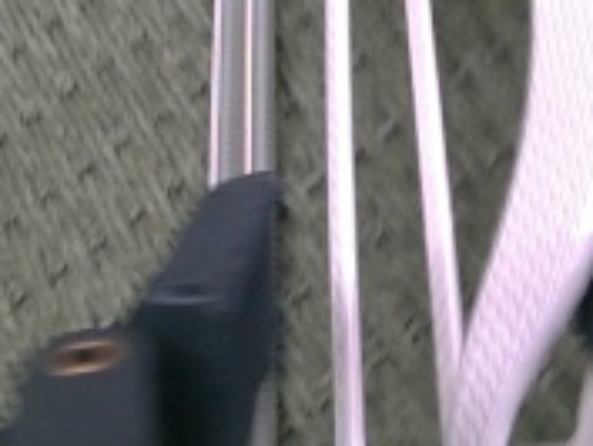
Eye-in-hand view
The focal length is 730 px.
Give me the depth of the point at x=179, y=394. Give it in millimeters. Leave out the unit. 79
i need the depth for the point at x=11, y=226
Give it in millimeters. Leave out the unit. 217
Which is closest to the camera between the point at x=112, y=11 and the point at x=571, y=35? point at x=571, y=35
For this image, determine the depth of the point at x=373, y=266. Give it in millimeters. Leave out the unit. 188
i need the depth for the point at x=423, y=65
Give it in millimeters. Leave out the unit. 201
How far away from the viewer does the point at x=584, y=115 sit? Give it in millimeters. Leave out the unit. 81
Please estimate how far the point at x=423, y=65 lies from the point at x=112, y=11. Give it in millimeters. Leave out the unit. 101
